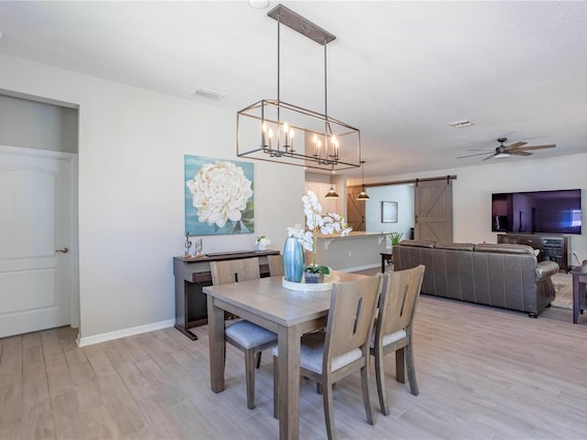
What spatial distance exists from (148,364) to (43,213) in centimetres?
209

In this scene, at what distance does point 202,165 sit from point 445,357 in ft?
10.6

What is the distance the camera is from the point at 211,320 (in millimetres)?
2343

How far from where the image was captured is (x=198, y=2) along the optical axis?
2147 mm

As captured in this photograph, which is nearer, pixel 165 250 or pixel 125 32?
pixel 125 32

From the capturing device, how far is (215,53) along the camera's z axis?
279 centimetres

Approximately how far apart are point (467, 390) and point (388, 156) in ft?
18.0

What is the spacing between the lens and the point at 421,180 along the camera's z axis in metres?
9.33

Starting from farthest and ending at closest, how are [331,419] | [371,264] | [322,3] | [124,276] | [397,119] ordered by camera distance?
[371,264], [397,119], [124,276], [322,3], [331,419]

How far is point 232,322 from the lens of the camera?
2.53m

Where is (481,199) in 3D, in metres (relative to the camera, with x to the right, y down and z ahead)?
(4.71, -0.50, 8.32)

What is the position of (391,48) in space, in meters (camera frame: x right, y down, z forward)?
(0.79, -1.39, 2.69)

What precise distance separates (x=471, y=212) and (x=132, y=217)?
7998 millimetres

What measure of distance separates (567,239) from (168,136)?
8.08 m

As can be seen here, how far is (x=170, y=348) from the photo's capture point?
3138 millimetres

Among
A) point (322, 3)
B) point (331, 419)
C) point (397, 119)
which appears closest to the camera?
point (331, 419)

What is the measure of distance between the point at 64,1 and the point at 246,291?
87.6 inches

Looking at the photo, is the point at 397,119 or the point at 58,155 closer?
the point at 58,155

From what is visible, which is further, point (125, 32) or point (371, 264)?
point (371, 264)

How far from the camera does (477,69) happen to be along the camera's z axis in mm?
3085

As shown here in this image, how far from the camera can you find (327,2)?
7.00 ft

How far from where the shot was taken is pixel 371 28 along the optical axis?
241 cm

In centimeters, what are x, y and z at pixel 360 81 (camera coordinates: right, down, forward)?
(67, -140, 335)
